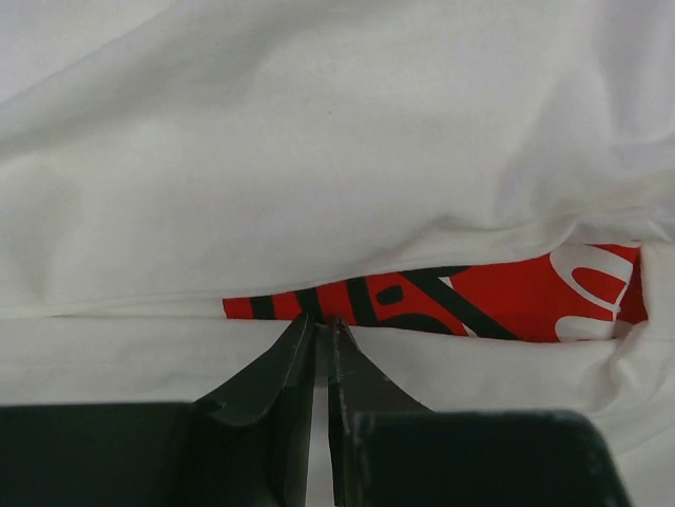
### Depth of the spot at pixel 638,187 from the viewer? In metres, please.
about 0.138 metres

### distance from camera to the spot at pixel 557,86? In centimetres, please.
about 13.5 centimetres

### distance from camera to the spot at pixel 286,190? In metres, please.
about 0.140 metres

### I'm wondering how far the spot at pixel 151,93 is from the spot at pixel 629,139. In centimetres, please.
about 16.1 centimetres

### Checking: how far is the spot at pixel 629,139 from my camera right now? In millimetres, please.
about 135 millimetres

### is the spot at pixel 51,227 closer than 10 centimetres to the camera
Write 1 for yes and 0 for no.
0

